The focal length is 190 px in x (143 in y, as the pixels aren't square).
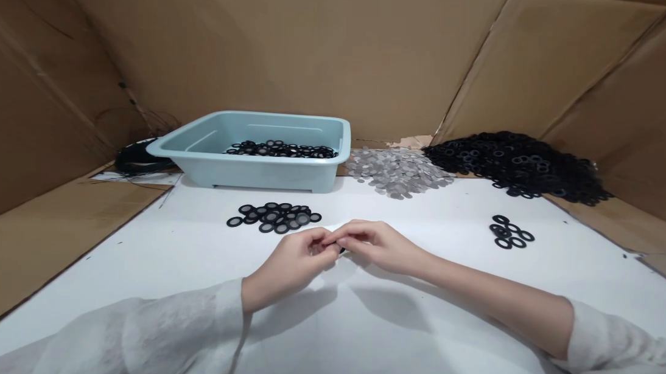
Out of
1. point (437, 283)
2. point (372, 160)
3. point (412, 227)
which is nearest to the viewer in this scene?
point (437, 283)

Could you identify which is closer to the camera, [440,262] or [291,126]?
[440,262]

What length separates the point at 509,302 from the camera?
19.0 centimetres

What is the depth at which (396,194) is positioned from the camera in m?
0.409

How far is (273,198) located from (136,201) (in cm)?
22.8

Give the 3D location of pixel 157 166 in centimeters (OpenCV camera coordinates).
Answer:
(-34.4, -5.6, 40.3)

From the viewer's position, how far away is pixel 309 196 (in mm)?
392

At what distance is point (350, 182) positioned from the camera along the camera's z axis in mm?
436

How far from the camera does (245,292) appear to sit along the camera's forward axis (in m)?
0.204

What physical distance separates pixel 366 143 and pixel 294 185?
296mm

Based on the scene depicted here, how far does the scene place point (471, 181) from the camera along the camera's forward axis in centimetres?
45.9

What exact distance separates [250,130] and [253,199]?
0.254m

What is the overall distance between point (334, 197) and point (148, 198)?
0.330m

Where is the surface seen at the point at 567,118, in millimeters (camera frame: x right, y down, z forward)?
(656, -254, 486)

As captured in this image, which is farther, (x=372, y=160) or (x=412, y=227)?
(x=372, y=160)

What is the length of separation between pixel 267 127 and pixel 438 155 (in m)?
0.466

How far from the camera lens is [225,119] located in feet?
1.475

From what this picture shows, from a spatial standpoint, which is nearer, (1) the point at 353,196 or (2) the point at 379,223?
(2) the point at 379,223

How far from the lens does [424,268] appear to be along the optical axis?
201 mm

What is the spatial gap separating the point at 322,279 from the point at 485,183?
0.464m

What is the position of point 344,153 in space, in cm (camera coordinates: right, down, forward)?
(2.0, -7.8, 33.0)

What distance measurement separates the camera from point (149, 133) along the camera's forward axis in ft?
1.645

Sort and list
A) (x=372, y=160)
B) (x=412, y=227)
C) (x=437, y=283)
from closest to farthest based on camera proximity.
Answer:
(x=437, y=283)
(x=412, y=227)
(x=372, y=160)
